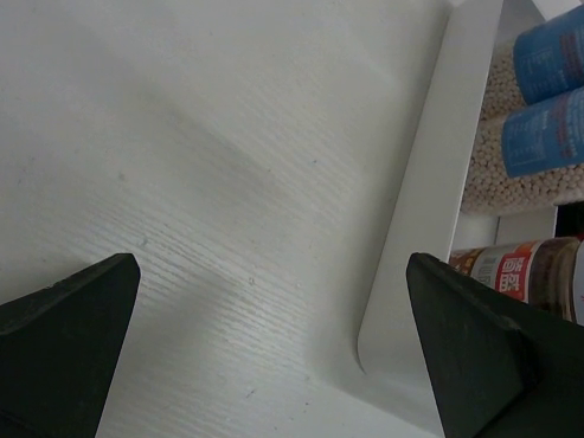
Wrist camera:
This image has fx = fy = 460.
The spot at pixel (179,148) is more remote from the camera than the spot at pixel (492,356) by 97 mm.
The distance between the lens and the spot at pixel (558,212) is 304 mm.
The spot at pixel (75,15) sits 170 mm from the camera.
